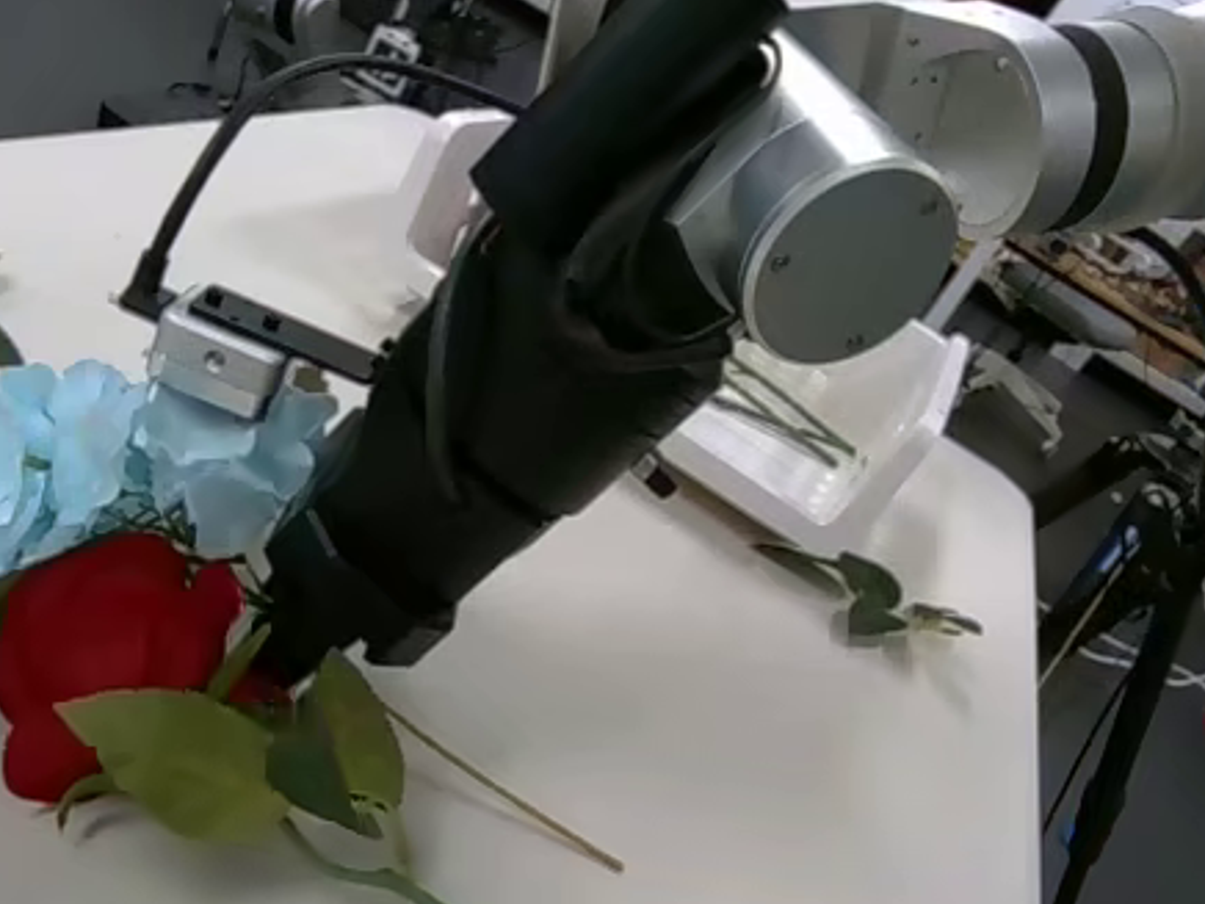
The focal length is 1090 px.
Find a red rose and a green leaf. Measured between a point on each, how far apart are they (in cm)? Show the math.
Red rose: at (134, 609), depth ≈ 32.2 cm
Green leaf: at (189, 764), depth ≈ 32.0 cm
Difference across the image ≈ 4.9 cm
Depth difference = 32.2 - 32.0 = 0.2 cm
Distance = √(difference across the image² + depth difference²) = √(4.9² + 0.2²) = 4.9 cm
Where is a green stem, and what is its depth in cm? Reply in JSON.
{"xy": [410, 891], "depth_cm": 37.4}
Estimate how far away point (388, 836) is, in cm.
38.3
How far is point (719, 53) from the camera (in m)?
0.295
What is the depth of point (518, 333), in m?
0.325
